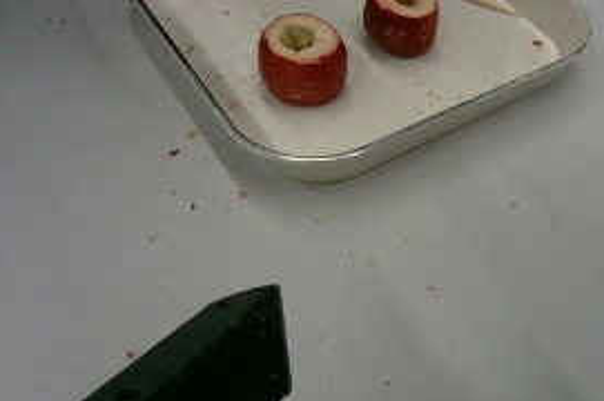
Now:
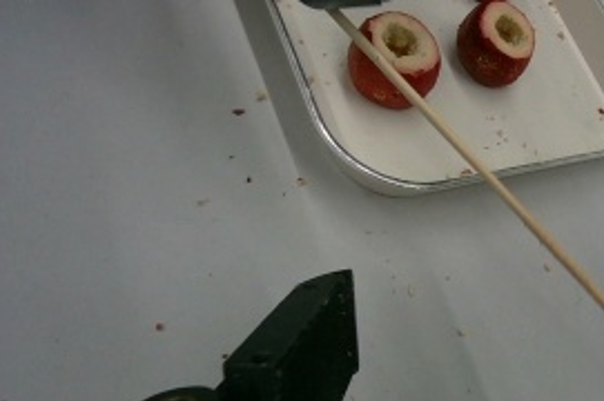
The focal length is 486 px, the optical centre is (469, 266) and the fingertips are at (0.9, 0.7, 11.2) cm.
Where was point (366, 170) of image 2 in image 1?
[286, 157]
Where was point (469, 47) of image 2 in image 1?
[374, 25]
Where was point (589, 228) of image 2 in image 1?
[552, 153]
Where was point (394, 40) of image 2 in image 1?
[295, 41]
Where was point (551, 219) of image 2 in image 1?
[508, 157]
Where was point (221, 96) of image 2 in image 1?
[155, 144]
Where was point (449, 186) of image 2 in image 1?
[382, 148]
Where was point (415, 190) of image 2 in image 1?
[346, 162]
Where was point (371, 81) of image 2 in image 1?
[281, 83]
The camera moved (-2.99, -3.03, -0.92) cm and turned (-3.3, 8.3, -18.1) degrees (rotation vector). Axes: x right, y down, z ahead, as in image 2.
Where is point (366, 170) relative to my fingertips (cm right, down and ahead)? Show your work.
Match in image 1: (286, 157)
Lens distortion: small
Corrected for the turn = (286, 157) rotated by (3.3, -8.3, 18.1) degrees = (250, 52)
Disparity in y = 52 − 170 = -118 px
Pixels from centre = 52 − 266 = -214 px
Depth = (focal length × move down − pixels from centre × move ahead) / disparity = (486 × (-3.03) − (-214) × (-0.92)) / (-118) = (-1472.58 − 196.88) / (-118) = -1669.46 / (-118) = 14.1 cm
Right of the camera = (x − centre x) × depth / focal length = (366 − 469) × 14.1 / 486 = -3.0 cm
Down from the camera = (y − centre y) × depth / focal length = (170 − 266) × 14.1 / 486 = -2.8 cm
From the fingertips = (right, down, depth) − fingertips = (-3.0, -2.8, 14.1) − (0.9, 0.7, 11.2) = (-3.9, -3.5, 2.9) cm
Would closing now pinch that exact spot? no
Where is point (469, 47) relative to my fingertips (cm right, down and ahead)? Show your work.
Match in image 1: (374, 25)
Lens distortion: small
Corrected for the turn = (374, 25) rotated by (3.3, -8.3, 18.1) degrees = (386, -48)
Disparity in y = -48 − 47 = -95 px
Pixels from centre = -48 − 266 = -314 px
Depth = (focal length × move down − pixels from centre × move ahead) / disparity = (486 × (-3.03) − (-314) × (-0.92)) / (-95) = (-1472.58 − 288.88) / (-95) = -1761.46 / (-95) = 18.5 cm
Right of the camera = (x − centre x) × depth / focal length = (469 − 469) × 18.5 / 486 = 0.0 cm
Down from the camera = (y − centre y) × depth / focal length = (47 − 266) × 18.5 / 486 = -8.3 cm
From the fingertips = (right, down, depth) − fingertips = (0.0, -8.3, 18.5) − (0.9, 0.7, 11.2) = (-0.9, -9.0, 7.3) cm
Would closing now pinch that exact spot? no
